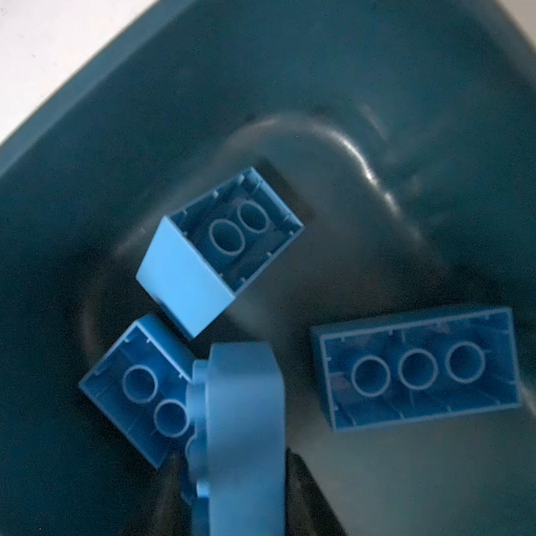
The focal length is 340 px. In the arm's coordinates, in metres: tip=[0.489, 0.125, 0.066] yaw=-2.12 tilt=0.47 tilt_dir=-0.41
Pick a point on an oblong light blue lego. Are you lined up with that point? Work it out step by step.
Oblong light blue lego: at (136, 383)
Going straight down, the gripper lands at: (238, 407)
Offset right in the image ~ -0.036 m
Offset up in the image ~ 0.015 m
Image right, in the arm's axes = (cos(yaw), sin(yaw)) = (cos(-2.12), sin(-2.12)) = (-0.522, -0.853)
Image up, in the arm's axes = (-sin(yaw), cos(yaw)) = (0.853, -0.522)
Move = offset right * image right + offset up * image up = -0.036 * (-0.522, -0.853) + 0.015 * (0.853, -0.522) = (0.032, 0.023) m
Target = tip + move = (0.489, 0.125) + (0.032, 0.023) = (0.521, 0.148) m
Length of the move = sqrt(0.032**2 + 0.023**2) = 0.039 m
Lined up (within 0.02 m)? 0.039 >= 0.02, so no
